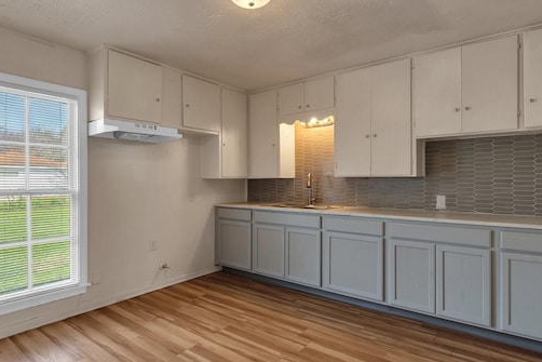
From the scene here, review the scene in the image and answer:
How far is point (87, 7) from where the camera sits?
2250mm

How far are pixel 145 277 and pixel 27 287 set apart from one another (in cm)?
110

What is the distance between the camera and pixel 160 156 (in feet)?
12.3

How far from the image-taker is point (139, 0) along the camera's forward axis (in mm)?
2167

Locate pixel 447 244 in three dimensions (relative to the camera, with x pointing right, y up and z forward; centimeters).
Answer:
(146, -52, 276)

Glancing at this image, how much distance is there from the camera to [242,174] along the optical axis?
4434mm

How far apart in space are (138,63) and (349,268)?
291cm

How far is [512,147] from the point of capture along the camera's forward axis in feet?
9.83

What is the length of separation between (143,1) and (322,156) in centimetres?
269

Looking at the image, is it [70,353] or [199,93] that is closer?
[70,353]

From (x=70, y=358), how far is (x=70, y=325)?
1.97 feet

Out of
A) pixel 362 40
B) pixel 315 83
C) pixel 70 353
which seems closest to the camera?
pixel 70 353

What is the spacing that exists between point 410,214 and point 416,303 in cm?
78

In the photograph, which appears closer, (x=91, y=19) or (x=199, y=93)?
(x=91, y=19)

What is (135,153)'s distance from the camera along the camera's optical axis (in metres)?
3.50

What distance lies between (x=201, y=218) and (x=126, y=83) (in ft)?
6.33

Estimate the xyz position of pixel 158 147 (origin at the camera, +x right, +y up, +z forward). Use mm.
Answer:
(-1298, 388, 3726)

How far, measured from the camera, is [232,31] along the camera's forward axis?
8.68 ft

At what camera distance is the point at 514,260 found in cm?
250

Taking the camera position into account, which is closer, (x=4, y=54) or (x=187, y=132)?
(x=4, y=54)

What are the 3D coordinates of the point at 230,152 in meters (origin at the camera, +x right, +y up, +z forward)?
(-0.53, 0.37, 4.25)

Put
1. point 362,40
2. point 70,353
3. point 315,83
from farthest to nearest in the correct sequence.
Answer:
point 315,83
point 362,40
point 70,353

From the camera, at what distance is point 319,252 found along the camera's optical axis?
352 centimetres
